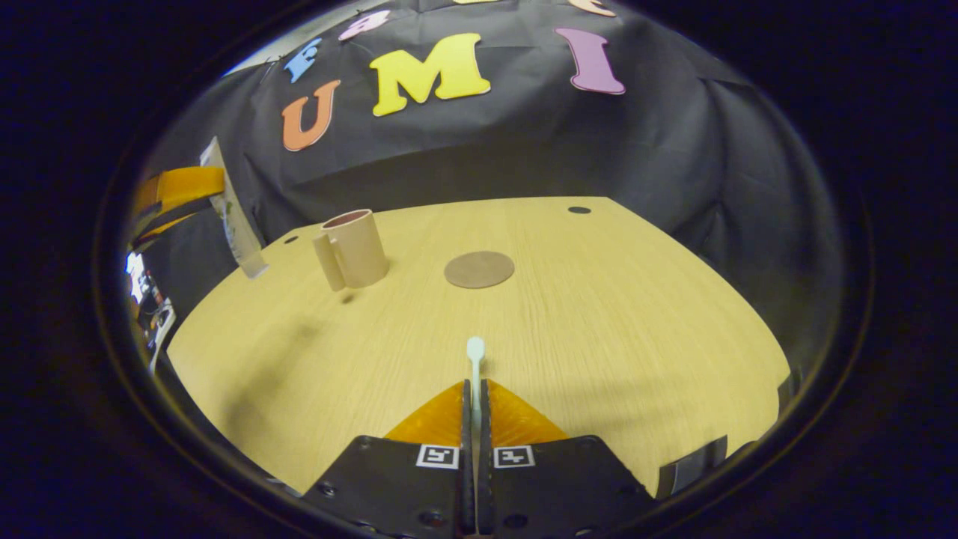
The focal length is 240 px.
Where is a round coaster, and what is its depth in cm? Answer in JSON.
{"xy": [477, 270], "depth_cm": 32.0}
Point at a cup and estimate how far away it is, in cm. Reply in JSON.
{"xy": [347, 245], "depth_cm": 27.2}
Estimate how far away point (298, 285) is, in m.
0.340
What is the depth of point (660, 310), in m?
0.203
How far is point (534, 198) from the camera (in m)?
0.624
